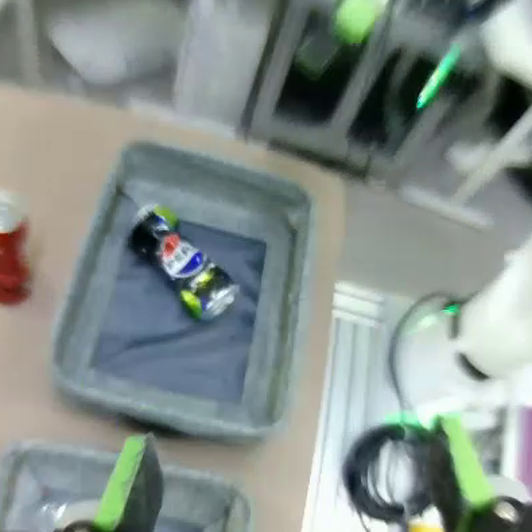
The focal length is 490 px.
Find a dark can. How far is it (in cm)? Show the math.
Position in the image: (206, 288)
Edges: (137, 213), (223, 310)
Size in the image = √((223 − 137)² + (310 − 213)²) = 130 px
Actual size ≈ 13.8 cm
Distance from the camera = focal length × actual size / size in the image = 490 × 13.8 / 130 = 52.0 cm
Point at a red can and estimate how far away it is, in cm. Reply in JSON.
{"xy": [0, 221], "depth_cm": 41.1}
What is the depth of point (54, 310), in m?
0.515
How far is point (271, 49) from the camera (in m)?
1.444
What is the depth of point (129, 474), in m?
0.121
